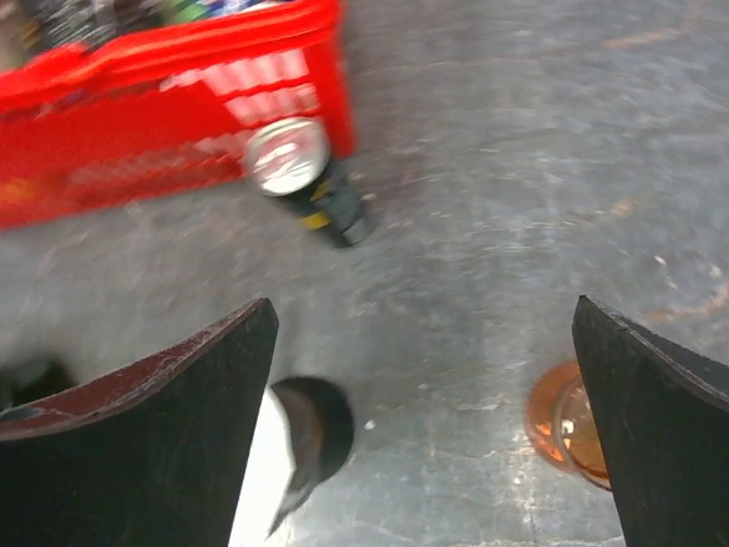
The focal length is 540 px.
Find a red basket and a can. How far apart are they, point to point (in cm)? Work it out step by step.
Red basket: at (104, 128), depth ≈ 35.8 cm
Can: at (294, 170), depth ≈ 35.5 cm
Difference in the image plane ≈ 13.3 cm
Depth difference = 35.8 - 35.5 = 0.3 cm
Distance = sqrt(difference in the image plane^2 + depth difference^2) = sqrt(13.3^2 + 0.3^2) = 13.3 cm
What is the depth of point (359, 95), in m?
0.530
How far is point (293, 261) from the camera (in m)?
0.492
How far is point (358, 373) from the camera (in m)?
0.463
